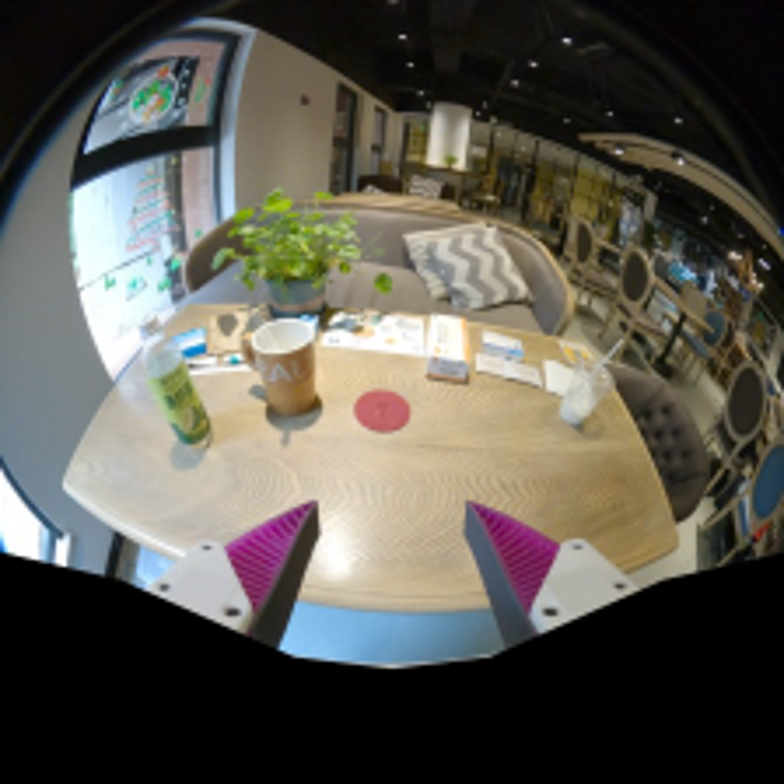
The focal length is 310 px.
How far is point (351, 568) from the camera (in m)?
0.306
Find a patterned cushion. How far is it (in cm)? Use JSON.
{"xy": [460, 260], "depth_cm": 124.6}
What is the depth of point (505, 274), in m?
1.262
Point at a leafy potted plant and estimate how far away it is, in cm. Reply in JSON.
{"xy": [295, 246], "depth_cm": 51.0}
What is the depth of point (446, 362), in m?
0.532
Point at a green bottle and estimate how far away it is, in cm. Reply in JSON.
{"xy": [180, 400], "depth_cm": 33.1}
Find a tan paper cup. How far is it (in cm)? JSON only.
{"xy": [285, 362], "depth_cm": 38.6}
